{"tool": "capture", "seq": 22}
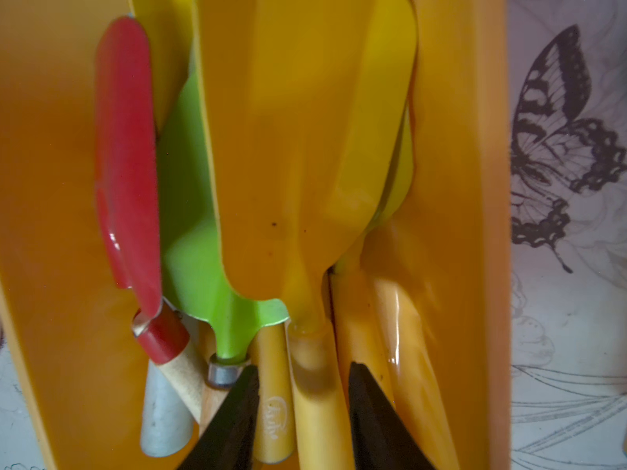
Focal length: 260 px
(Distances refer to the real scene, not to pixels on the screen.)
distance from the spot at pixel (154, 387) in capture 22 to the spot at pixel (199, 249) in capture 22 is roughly 0.075 metres
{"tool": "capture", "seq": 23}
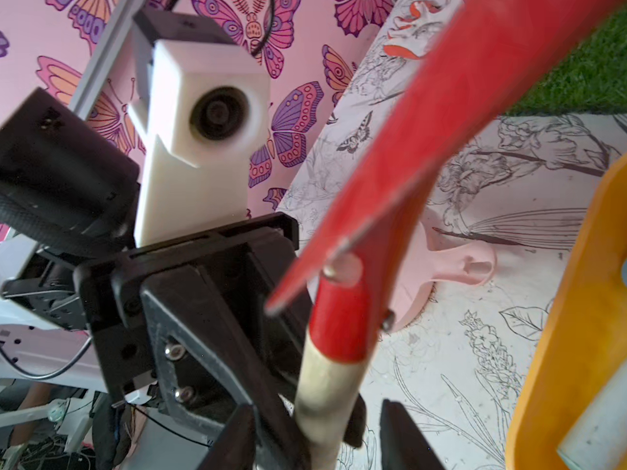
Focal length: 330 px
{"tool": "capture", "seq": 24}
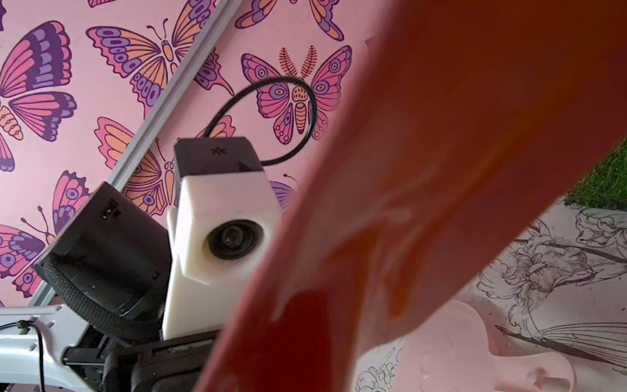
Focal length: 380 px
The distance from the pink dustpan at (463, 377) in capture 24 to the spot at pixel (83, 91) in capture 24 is 0.689 metres.
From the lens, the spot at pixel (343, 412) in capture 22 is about 0.098 metres away.
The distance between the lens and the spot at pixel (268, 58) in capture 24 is 0.742 metres.
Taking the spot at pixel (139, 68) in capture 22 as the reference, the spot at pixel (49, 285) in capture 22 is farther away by 0.026 metres.
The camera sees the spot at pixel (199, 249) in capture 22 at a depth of 0.107 metres.
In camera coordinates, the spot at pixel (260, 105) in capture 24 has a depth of 0.748 metres.
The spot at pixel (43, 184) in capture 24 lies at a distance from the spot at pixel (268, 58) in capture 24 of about 0.454 metres.
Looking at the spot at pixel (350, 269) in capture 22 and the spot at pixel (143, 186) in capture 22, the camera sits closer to the spot at pixel (143, 186) in capture 22.
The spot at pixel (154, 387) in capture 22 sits 0.129 metres from the camera.
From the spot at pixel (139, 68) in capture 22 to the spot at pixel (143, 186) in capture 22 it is 0.034 metres.
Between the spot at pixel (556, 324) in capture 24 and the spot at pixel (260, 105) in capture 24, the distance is 0.578 metres.
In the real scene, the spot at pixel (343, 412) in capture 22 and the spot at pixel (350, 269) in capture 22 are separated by 0.050 metres, point to point.
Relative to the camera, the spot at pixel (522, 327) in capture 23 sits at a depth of 0.270 metres.
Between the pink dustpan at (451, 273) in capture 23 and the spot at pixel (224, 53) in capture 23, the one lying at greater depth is the pink dustpan at (451, 273) in capture 23.
